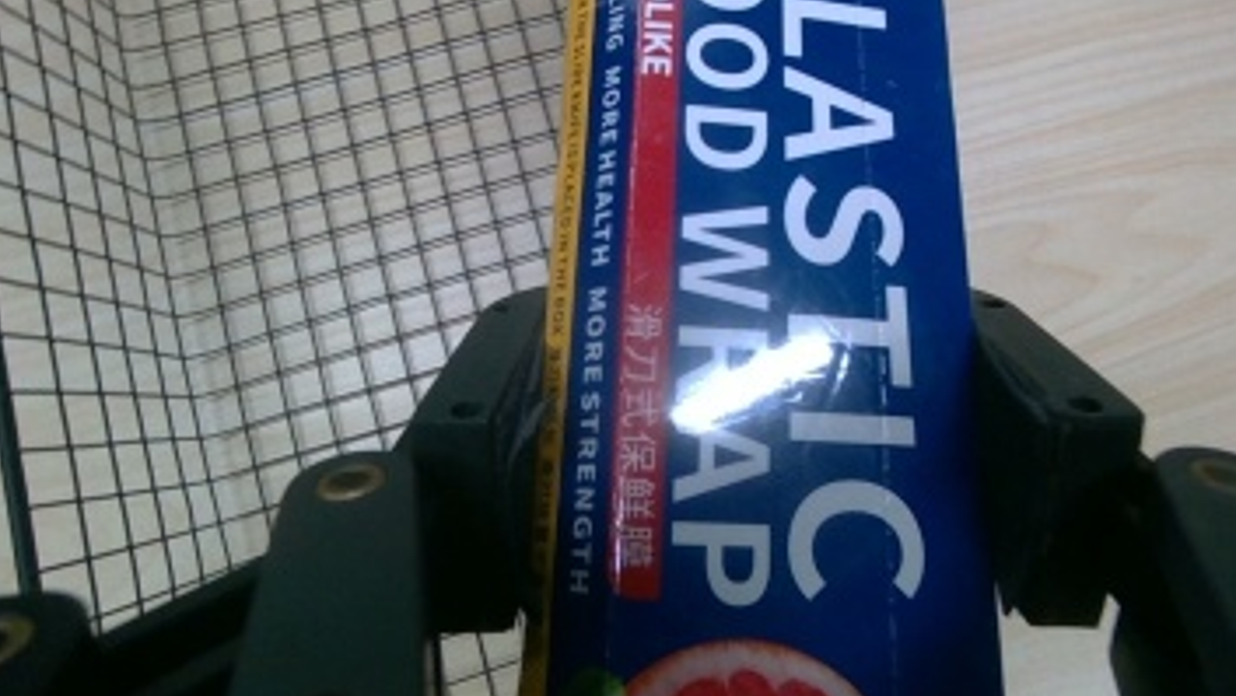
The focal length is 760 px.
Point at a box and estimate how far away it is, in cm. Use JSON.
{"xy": [765, 564], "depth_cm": 7.7}
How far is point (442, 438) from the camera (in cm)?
7.0
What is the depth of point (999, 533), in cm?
8.0
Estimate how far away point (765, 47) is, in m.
0.10
